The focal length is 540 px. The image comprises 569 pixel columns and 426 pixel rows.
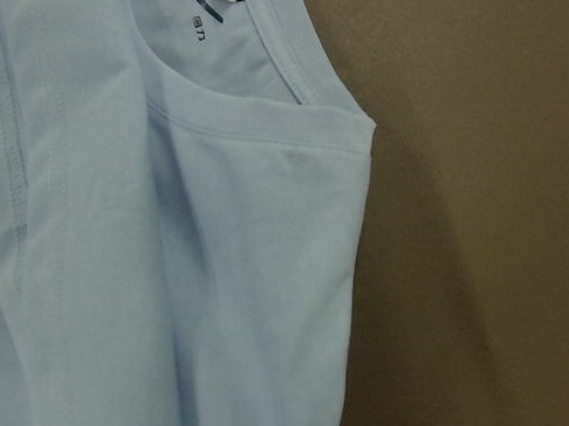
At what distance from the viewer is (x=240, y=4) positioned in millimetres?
247

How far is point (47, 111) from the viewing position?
0.228m

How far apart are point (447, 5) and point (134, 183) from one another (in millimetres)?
162

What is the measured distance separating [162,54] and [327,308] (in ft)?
0.454

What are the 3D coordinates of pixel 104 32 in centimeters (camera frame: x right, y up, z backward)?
(-7.9, 8.0, -23.4)

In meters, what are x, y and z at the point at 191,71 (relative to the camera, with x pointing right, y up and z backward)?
(-0.042, 0.063, -0.240)

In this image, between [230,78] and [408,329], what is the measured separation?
12.9 cm

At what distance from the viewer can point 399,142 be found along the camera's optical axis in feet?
0.759

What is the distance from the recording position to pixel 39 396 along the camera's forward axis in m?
0.188

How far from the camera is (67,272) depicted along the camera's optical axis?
0.200 m

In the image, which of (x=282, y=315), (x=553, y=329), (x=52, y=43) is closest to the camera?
(x=282, y=315)

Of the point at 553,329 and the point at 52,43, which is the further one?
the point at 52,43

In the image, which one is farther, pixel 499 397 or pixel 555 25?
pixel 555 25

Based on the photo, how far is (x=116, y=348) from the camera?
18.7 centimetres

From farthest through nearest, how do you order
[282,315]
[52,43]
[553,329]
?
[52,43] → [553,329] → [282,315]

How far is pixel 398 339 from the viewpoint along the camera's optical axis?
0.692 feet

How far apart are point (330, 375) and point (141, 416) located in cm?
6.5

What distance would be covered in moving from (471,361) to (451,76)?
119 millimetres

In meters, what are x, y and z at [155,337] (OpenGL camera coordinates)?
(-0.046, -0.044, -0.191)

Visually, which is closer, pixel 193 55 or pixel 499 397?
pixel 499 397

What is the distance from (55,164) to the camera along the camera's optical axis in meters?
0.219

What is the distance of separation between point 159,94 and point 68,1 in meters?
0.061

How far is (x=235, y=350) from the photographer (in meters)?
0.194
